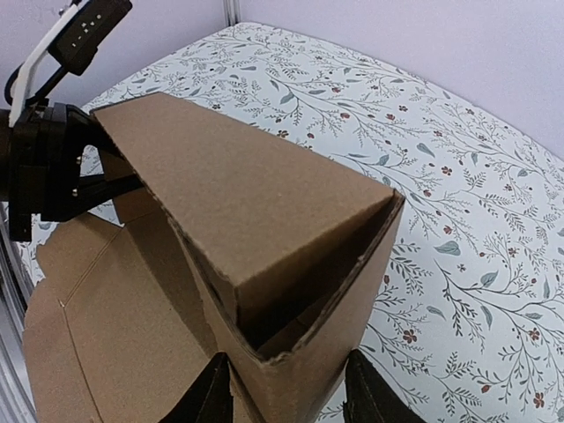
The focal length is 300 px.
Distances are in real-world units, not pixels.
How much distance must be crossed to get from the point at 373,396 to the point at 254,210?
0.061m

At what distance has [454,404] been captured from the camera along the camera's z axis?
20.7 centimetres

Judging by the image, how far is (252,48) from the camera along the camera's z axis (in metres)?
0.585

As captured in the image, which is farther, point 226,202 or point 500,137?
point 500,137

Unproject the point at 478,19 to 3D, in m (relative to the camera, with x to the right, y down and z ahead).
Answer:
(0.337, -0.327, 0.369)

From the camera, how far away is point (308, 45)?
0.595 metres

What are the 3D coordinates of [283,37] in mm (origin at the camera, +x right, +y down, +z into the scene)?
(0, -401, 623)

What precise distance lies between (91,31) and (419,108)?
481mm

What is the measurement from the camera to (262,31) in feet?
2.132

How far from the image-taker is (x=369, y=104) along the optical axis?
1.503 feet

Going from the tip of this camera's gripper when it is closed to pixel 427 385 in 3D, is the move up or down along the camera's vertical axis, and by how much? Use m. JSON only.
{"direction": "down", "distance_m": 0.108}

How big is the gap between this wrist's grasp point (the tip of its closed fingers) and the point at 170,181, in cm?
7.3

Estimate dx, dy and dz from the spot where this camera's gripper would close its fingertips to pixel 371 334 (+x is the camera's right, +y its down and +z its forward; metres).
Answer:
(0.080, 0.063, 0.160)

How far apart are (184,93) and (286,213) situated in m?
0.481

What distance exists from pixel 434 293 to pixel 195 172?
27.1 centimetres

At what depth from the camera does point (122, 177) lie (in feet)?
0.619

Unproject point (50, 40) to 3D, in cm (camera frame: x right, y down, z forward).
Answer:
(-12.1, -8.8, 10.6)

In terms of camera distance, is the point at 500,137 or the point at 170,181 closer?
the point at 170,181

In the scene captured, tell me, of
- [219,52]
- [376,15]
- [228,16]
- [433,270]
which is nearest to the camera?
[433,270]

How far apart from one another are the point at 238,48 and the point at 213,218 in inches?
24.54

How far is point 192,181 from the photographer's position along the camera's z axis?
96 mm

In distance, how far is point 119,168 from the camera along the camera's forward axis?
0.186 meters

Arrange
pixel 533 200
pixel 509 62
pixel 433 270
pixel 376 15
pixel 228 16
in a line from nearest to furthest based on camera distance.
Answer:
1. pixel 433 270
2. pixel 533 200
3. pixel 509 62
4. pixel 376 15
5. pixel 228 16

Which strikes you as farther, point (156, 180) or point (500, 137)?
point (500, 137)

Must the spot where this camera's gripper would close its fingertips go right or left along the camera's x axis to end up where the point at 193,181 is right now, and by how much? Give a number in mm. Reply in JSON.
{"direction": "left", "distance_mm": 31}

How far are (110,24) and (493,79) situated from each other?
582 mm

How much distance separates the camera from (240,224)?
0.263 feet
